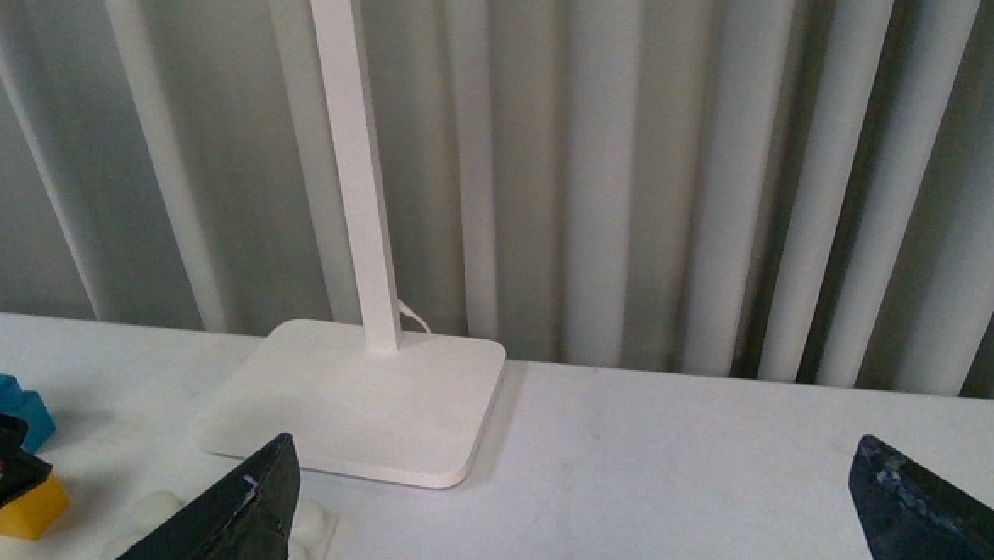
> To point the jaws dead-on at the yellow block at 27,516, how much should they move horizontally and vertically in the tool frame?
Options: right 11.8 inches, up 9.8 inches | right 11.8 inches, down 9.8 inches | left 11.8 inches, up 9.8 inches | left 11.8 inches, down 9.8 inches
left 11.8 inches, down 9.8 inches
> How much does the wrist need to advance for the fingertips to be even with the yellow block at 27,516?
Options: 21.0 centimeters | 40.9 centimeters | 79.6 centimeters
21.0 centimeters
